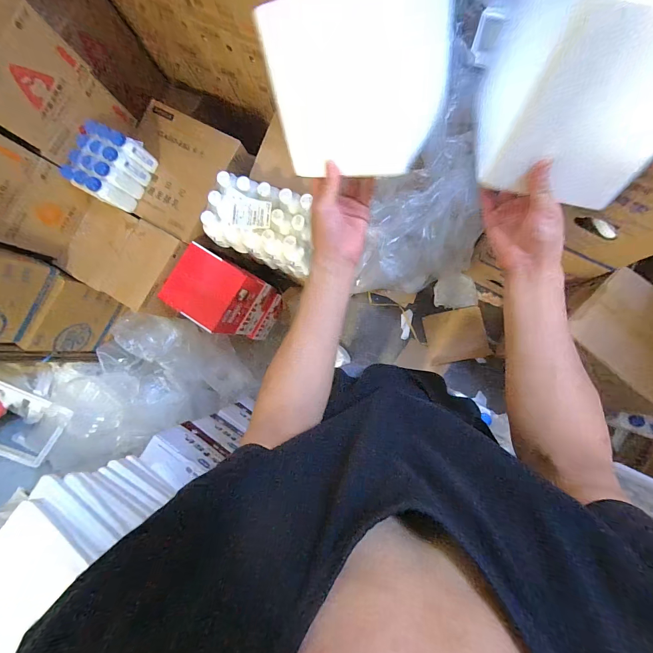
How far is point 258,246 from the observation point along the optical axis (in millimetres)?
955

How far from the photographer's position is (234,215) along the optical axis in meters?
0.914

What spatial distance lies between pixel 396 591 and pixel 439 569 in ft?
0.098

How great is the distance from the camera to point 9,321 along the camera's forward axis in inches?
36.30

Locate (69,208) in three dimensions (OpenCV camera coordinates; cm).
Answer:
(-80.1, -36.8, 98.5)

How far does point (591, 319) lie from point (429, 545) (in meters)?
0.890

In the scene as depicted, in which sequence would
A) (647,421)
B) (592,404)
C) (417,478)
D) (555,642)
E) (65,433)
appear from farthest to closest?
(65,433) → (647,421) → (592,404) → (417,478) → (555,642)

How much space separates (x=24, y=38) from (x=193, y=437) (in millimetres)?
1054

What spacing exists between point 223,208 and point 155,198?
28.5 centimetres

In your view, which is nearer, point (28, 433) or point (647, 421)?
point (647, 421)

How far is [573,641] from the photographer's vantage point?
0.143m

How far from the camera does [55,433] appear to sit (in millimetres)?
1186

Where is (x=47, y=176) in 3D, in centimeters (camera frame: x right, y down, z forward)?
(-79.2, -42.6, 89.6)

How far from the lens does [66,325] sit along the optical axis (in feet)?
3.543

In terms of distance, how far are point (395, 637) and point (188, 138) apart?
1257 mm

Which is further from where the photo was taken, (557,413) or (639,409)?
(639,409)

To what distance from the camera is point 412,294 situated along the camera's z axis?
138.2cm

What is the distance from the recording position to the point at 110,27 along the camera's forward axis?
102.1 cm

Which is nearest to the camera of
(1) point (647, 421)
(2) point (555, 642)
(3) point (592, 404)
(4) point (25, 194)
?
(2) point (555, 642)

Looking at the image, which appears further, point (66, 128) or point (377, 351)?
point (377, 351)

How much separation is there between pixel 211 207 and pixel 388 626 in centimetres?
99.2

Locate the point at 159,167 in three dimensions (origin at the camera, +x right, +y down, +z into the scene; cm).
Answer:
(-54.7, -52.2, 103.7)

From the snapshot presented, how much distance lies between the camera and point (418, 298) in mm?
1383
